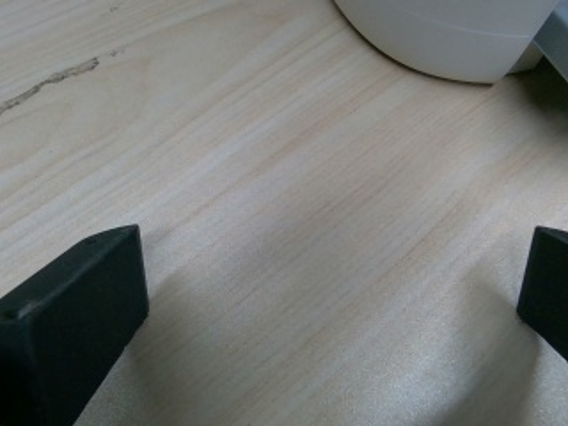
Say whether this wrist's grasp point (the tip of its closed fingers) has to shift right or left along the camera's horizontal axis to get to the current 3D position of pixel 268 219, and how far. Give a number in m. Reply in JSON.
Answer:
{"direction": "left", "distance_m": 0.018}

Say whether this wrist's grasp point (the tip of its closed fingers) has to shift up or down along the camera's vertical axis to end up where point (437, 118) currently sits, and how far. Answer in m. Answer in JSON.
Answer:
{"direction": "up", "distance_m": 0.038}

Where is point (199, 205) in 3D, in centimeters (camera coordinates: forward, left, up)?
(11.2, 2.4, 0.2)

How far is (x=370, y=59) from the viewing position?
135 mm

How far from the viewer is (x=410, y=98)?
12.7 cm

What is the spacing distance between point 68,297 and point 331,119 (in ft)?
0.297

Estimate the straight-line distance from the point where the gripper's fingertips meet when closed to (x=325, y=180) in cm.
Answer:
1.7

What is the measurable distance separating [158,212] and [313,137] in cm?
5.2

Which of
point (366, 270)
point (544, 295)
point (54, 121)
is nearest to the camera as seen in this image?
point (544, 295)

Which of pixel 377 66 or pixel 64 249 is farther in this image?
pixel 377 66

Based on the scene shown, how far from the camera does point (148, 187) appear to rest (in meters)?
0.115

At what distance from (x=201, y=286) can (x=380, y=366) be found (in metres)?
0.049

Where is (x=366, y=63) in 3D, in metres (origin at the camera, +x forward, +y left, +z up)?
(0.135, -0.029, 0.053)

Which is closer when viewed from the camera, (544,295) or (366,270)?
(544,295)

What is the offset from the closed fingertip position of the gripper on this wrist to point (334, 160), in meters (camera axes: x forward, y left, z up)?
(0.004, -0.002, 0.023)

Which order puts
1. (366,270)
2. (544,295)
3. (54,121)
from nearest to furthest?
(544,295)
(366,270)
(54,121)

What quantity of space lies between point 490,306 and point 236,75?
0.106 m

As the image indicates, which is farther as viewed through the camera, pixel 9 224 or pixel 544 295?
pixel 9 224

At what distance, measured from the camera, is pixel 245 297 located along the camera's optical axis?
0.327 feet

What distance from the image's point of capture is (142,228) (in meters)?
0.110

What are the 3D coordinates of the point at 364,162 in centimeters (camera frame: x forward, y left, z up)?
(11.6, -2.5, 1.5)

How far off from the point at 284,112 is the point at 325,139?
0.017 m

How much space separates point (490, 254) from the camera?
0.102 m

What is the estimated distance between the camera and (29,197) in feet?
0.377

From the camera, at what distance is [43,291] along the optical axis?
0.198ft

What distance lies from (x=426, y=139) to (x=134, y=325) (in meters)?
0.097

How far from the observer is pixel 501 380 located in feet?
0.290
